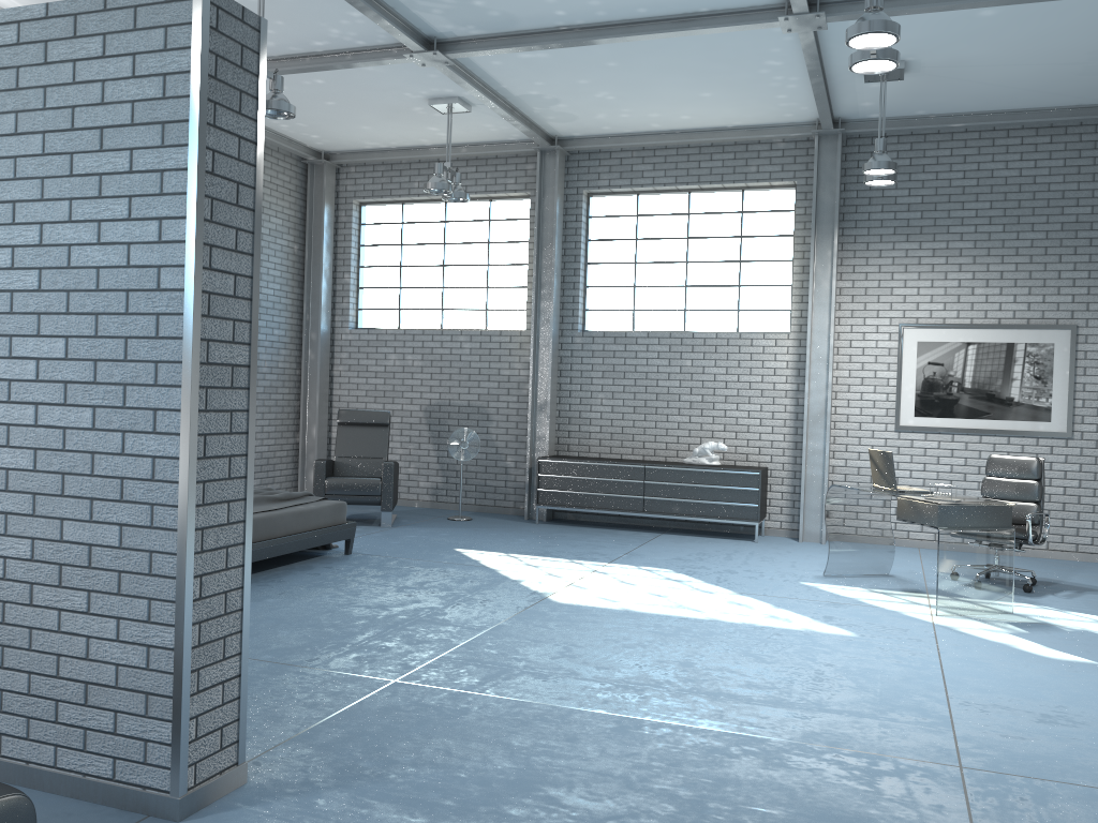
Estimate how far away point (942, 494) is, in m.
6.17
